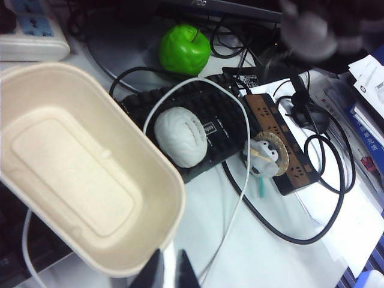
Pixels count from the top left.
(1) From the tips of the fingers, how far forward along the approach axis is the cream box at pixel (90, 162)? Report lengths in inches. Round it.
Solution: About 6 inches along the axis.
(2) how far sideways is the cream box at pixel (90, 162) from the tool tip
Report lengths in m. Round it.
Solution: Looks like 0.10 metres left.
